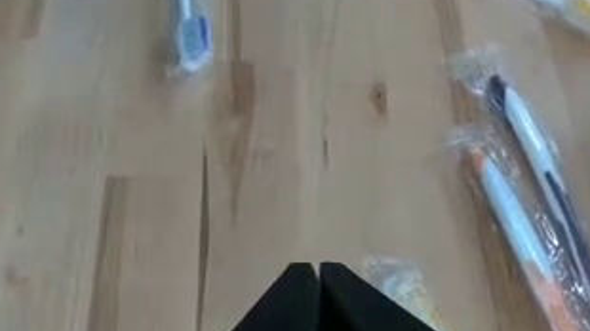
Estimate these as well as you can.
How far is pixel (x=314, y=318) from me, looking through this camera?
Close to 82mm.

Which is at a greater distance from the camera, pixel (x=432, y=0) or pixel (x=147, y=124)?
Pixel (x=432, y=0), it's more distant.

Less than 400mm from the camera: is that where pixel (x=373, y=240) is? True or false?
true

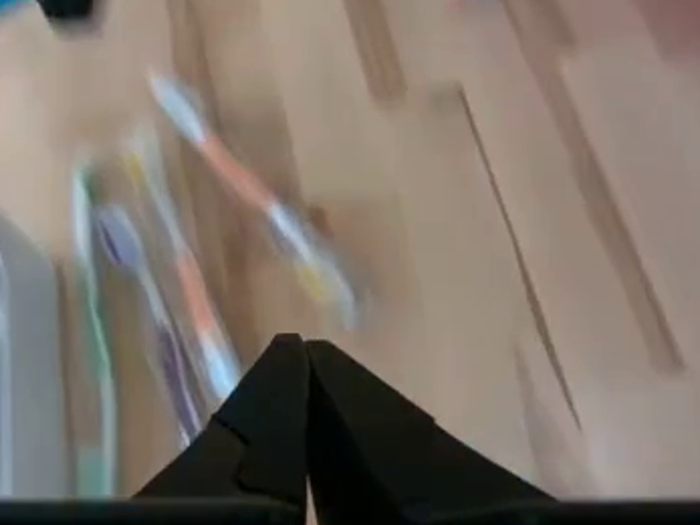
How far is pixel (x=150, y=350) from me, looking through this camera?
Close to 297mm.

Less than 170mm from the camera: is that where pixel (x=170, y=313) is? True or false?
false

